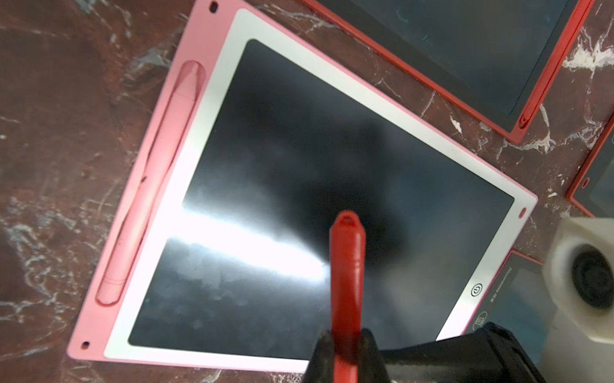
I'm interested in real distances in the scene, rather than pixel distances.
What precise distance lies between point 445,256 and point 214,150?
0.609ft

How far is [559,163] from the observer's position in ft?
0.762

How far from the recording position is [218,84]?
142mm

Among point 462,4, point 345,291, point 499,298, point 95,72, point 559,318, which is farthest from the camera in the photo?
point 499,298

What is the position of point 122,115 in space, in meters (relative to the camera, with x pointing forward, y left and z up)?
(0.141, 0.081, 0.032)

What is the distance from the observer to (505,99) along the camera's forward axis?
0.189 metres

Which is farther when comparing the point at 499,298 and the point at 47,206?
the point at 499,298

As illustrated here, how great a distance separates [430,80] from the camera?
16.9cm

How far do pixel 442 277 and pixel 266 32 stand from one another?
211mm

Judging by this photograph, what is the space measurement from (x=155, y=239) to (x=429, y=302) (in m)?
0.206

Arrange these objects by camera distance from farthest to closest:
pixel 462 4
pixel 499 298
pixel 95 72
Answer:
pixel 499 298 → pixel 462 4 → pixel 95 72

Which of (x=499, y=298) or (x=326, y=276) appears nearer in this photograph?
(x=326, y=276)

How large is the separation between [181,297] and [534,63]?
270 mm

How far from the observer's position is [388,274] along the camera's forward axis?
0.700ft

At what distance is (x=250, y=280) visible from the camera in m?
0.184

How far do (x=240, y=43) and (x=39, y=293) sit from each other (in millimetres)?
147

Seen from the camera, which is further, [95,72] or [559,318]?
[95,72]

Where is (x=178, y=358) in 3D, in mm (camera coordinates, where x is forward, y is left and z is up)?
(190, 74, -93)

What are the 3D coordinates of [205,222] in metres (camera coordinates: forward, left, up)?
(0.165, 0.052, -0.015)

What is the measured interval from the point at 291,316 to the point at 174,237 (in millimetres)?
90

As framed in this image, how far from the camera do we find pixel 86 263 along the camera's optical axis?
0.526 ft

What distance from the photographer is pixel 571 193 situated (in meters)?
0.245

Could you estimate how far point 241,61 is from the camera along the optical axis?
0.464 feet
